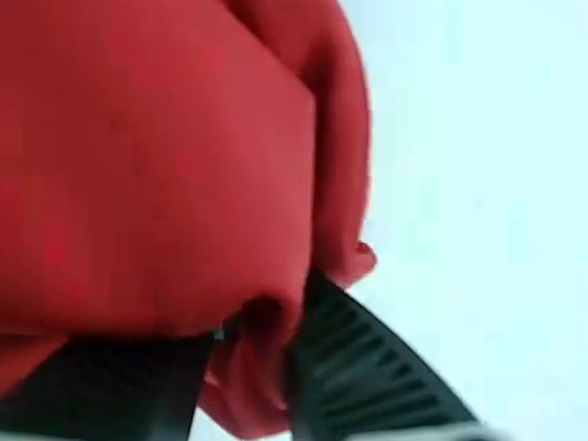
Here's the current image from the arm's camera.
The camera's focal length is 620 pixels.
### What's the range from the camera to pixel (x=583, y=46)?
A. 12 centimetres B. 3 centimetres C. 24 centimetres D. 6 centimetres
A

### Who is nearer to the camera, pixel (x=489, y=73) or pixel (x=318, y=381)?
A. pixel (x=318, y=381) B. pixel (x=489, y=73)
A

### How far does the camera sit from pixel (x=489, y=252)?
A. 20 centimetres B. 13 centimetres C. 47 centimetres D. 31 centimetres
B

### What's the depth of pixel (x=528, y=53) in this frame?
A. 59 centimetres B. 34 centimetres C. 20 centimetres D. 12 centimetres
D

### how far away is pixel (x=489, y=252) from pixel (x=161, y=376)
A. 7 centimetres B. 3 centimetres C. 15 centimetres D. 32 centimetres
A

### As seen in the photo, which lies farther from the camera: pixel (x=584, y=309) or pixel (x=161, y=376)?
A. pixel (x=584, y=309) B. pixel (x=161, y=376)
A

